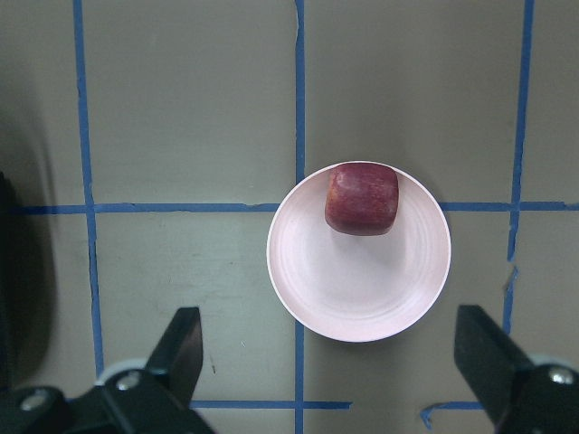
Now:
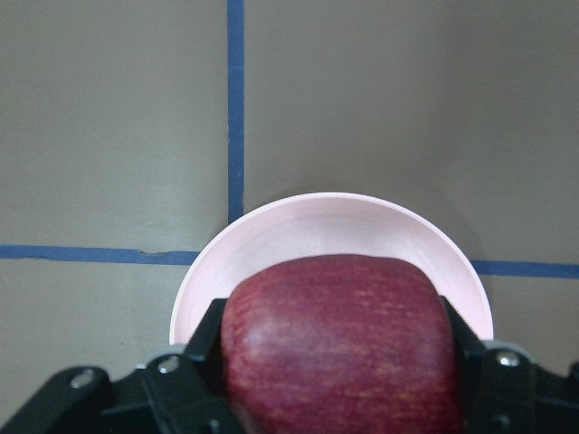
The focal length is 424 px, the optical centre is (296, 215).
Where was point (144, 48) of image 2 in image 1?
[249, 88]
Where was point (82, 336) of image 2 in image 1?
[207, 259]
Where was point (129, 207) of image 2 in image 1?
[238, 178]
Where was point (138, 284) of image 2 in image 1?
[242, 224]
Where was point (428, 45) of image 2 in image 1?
[405, 82]
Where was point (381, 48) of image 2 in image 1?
[379, 84]
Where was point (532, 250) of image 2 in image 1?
[472, 195]
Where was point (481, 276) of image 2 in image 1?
[444, 211]
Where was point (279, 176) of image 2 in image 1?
[324, 157]
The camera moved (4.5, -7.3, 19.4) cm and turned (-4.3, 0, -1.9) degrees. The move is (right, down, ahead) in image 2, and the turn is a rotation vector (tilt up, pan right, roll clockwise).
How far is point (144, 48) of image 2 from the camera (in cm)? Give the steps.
Match in image 1: (249, 88)
Lens distortion: small
Corrected for the turn = (249, 88) rotated by (4.3, 0, 1.9) degrees = (253, 51)
Disparity in x = 253 - 144 = 109 px
Pixels from centre = 253 - 296 = -43 px
Depth = (focal length × move right - pixels from centre × move ahead) / disparity = (424 × 4.5 - (-43) × 19.4) / 109 = (1908 - (-834.2)) / 109 = 2742.2 / 109 = 25.2 cm
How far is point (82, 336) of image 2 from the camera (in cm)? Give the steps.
Match in image 1: (207, 259)
Lens distortion: small
Corrected for the turn = (207, 259) rotated by (4.3, 0, 1.9) degrees = (207, 224)
Disparity in x = 207 - 82 = 125 px
Pixels from centre = 207 - 296 = -89 px
Depth = (focal length × move right - pixels from centre × move ahead) / disparity = (424 × 4.5 - (-89) × 19.4) / 125 = (1908 - (-1726.6)) / 125 = 3634.6 / 125 = 29.1 cm
